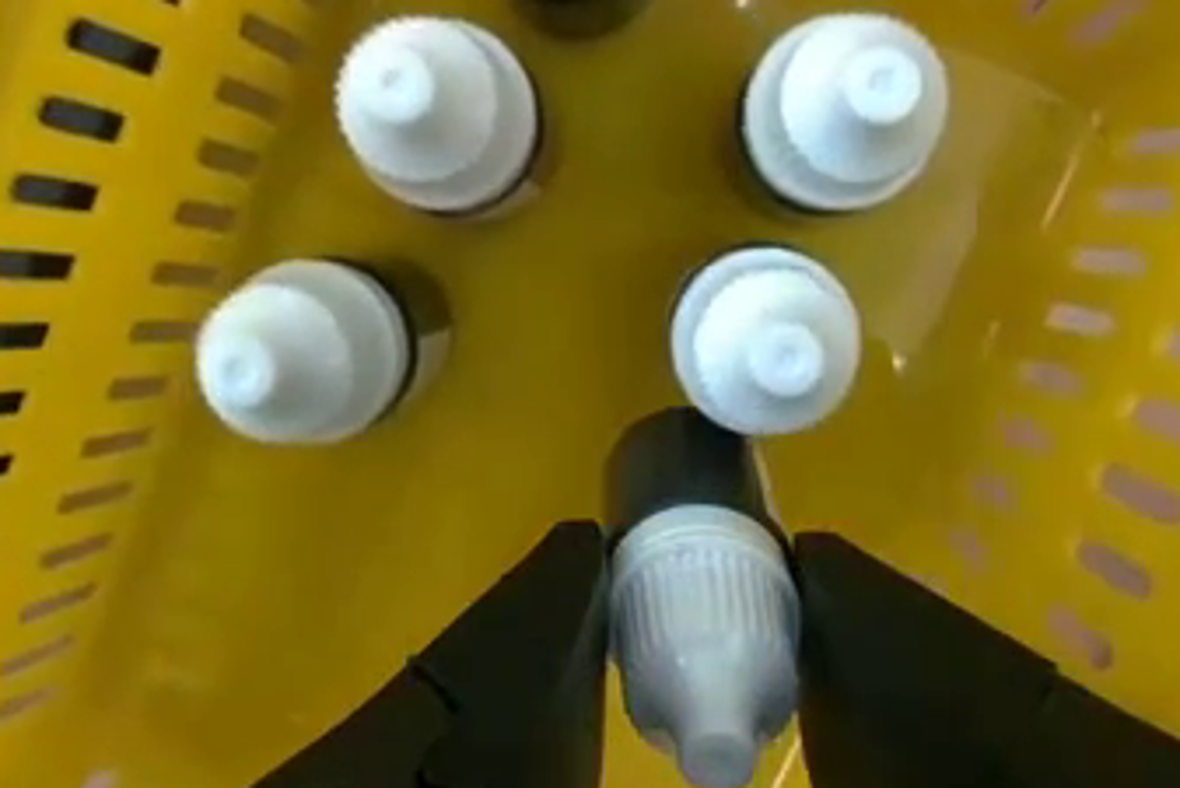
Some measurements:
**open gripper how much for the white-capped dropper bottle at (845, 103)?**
0.7 inches

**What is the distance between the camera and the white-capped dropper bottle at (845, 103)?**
3.8 inches

